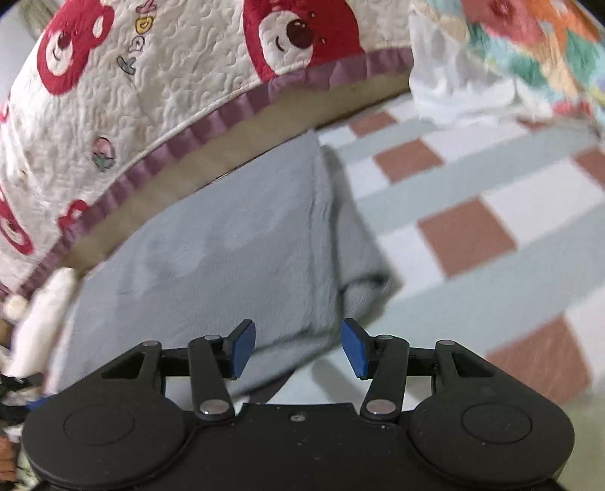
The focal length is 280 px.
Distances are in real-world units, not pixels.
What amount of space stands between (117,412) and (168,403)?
0.043 feet

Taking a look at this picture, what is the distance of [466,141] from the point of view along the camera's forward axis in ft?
0.858

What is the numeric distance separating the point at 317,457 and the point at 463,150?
0.322 metres

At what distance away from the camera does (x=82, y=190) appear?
48.7 cm

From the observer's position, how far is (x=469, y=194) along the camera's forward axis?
0.712 ft

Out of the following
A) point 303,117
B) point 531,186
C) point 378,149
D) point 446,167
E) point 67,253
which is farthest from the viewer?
point 67,253

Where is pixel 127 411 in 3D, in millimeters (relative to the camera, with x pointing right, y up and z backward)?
(-38, -34, -49)

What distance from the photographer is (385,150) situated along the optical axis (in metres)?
0.319

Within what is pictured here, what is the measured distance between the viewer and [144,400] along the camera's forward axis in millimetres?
54

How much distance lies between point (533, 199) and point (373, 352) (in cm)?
21.7

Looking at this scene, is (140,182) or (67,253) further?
(67,253)

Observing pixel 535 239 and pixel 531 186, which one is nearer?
pixel 535 239

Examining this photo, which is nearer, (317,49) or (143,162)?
(317,49)

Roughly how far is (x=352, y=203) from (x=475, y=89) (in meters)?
0.291

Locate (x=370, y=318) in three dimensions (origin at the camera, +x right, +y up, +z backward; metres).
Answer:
(0.052, -0.041, -0.193)

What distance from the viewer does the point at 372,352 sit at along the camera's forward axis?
95 mm

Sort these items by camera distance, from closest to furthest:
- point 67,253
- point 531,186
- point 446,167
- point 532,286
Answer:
point 532,286 → point 531,186 → point 446,167 → point 67,253

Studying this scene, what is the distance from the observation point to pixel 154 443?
0.042m

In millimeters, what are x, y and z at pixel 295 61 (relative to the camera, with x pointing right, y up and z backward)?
(-3, 291, -334)

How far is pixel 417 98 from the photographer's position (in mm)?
349

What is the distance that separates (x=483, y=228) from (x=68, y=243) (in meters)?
0.861

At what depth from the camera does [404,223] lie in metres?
0.235

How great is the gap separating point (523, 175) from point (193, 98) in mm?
481
